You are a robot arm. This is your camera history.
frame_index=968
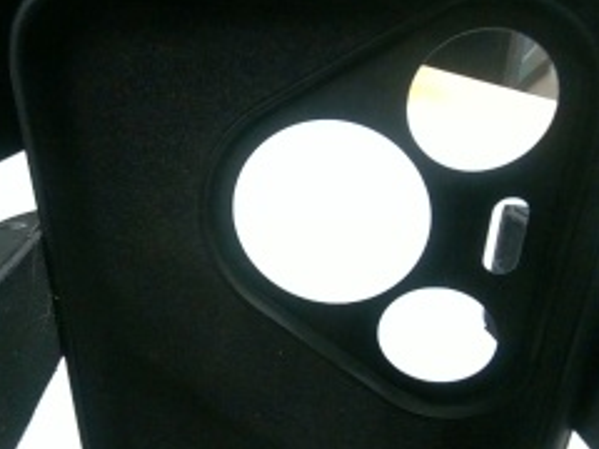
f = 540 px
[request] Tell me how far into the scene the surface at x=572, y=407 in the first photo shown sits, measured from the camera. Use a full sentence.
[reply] The depth of the surface at x=572, y=407 in the first photo shown is 81mm.
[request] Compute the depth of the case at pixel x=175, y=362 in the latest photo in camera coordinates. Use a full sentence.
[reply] The camera depth at the case at pixel x=175, y=362 in the latest photo is 78mm.
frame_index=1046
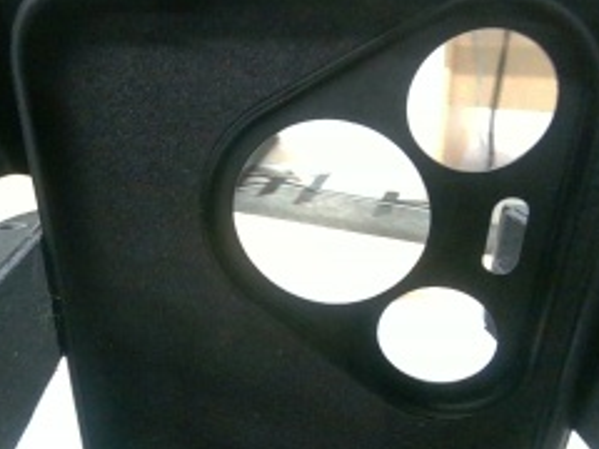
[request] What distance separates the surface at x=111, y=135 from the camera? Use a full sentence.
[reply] Judging by eye, the surface at x=111, y=135 is 71mm from the camera.
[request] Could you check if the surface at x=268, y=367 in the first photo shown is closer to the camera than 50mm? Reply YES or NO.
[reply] NO.
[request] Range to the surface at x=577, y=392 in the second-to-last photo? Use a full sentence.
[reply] The camera is separated from the surface at x=577, y=392 in the second-to-last photo by 81mm.
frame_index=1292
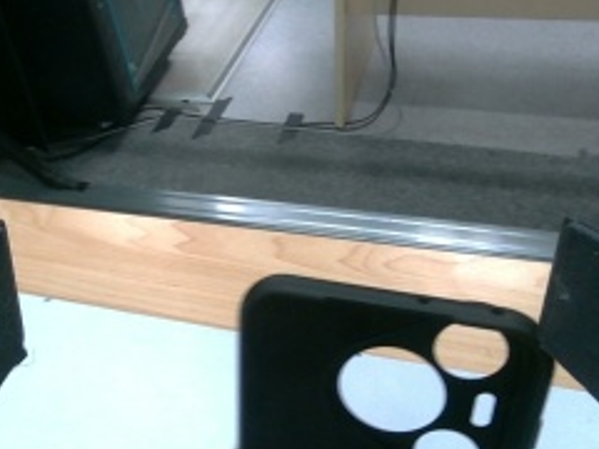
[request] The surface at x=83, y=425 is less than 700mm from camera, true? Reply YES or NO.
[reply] YES.
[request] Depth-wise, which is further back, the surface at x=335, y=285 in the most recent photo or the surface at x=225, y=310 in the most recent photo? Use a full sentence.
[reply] Of the surface at x=335, y=285 in the most recent photo and the surface at x=225, y=310 in the most recent photo, the one with the larger depth is the surface at x=225, y=310 in the most recent photo.
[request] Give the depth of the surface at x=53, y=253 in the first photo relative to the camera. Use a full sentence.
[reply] The surface at x=53, y=253 in the first photo lies at roughly 73mm from the camera.
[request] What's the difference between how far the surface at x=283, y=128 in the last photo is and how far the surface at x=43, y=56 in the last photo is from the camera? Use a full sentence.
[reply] Taking the surface at x=43, y=56 in the last photo as the reference, the surface at x=283, y=128 in the last photo is farther away by 249mm.
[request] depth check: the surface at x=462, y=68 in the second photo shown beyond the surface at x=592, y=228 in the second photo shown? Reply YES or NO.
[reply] YES.
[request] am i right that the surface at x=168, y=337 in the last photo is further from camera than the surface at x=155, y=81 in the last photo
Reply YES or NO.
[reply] NO.
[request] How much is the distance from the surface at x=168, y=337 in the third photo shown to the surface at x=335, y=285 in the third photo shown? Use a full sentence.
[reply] The segment joining the surface at x=168, y=337 in the third photo shown and the surface at x=335, y=285 in the third photo shown has a length of 199mm.
